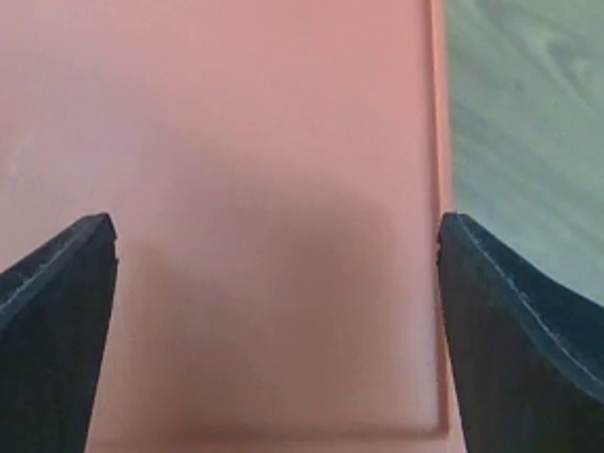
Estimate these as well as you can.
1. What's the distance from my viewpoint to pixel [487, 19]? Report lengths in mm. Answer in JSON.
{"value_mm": 340}
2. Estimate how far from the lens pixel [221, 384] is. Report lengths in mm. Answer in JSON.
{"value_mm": 178}
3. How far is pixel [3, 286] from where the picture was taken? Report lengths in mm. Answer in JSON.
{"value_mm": 112}
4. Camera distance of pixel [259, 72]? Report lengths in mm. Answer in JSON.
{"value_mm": 183}
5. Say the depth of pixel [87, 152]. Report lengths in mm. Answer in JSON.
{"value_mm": 178}
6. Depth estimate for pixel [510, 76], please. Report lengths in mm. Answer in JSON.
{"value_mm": 339}
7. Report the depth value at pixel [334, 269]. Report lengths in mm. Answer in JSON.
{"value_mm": 181}
